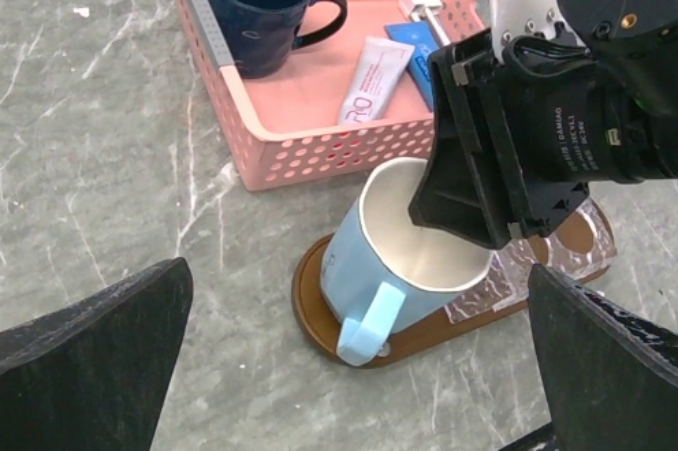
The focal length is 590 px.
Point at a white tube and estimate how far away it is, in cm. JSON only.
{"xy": [384, 55], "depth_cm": 55.3}
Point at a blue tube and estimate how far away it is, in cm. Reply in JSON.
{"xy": [413, 32], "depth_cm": 59.3}
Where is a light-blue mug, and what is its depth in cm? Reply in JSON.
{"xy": [409, 284], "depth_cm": 30.1}
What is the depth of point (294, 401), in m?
0.387
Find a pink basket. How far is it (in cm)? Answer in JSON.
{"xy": [291, 148], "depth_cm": 40.1}
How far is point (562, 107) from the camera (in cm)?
24.6
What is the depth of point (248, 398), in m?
0.378
